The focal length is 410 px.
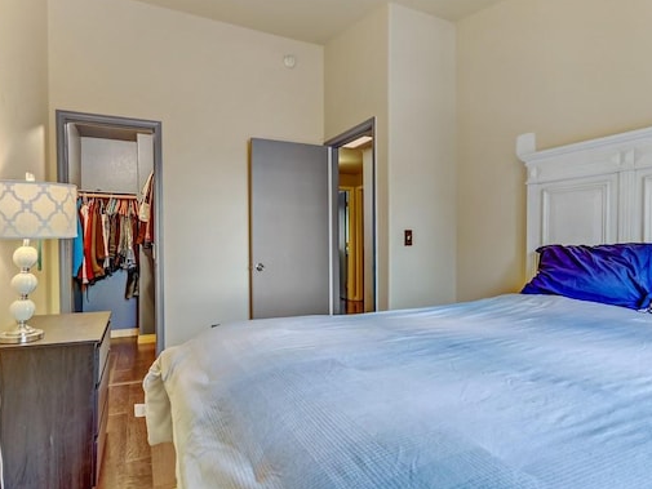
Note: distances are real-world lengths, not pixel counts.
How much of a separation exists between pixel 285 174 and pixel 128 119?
131cm

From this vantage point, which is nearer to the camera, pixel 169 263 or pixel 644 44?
pixel 644 44

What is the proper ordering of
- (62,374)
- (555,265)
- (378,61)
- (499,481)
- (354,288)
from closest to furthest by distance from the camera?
(499,481)
(62,374)
(555,265)
(378,61)
(354,288)

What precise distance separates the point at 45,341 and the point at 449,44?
11.1ft

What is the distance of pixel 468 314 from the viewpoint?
1.87m

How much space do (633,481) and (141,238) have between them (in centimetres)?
469

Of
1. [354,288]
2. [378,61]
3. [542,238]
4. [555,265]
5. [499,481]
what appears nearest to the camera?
[499,481]

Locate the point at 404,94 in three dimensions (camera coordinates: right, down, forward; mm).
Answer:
(590, -1127, 3069)

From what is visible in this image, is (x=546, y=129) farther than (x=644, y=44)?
Yes

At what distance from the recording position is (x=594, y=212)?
2359 millimetres

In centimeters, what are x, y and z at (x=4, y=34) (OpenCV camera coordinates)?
(-152, -99, 187)

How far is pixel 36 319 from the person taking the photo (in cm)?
203

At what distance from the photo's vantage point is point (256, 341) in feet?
4.24

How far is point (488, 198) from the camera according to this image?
306 cm

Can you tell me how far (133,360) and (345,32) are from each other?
3490 millimetres

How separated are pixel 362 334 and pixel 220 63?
2919 mm

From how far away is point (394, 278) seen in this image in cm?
304

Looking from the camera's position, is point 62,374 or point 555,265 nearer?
point 62,374

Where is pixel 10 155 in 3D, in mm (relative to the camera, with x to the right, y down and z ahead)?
(-1539, -435, 1938)

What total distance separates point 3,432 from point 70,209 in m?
0.89

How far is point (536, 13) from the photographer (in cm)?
273

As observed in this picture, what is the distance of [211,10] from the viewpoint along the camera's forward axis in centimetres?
320

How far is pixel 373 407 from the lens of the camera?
81cm
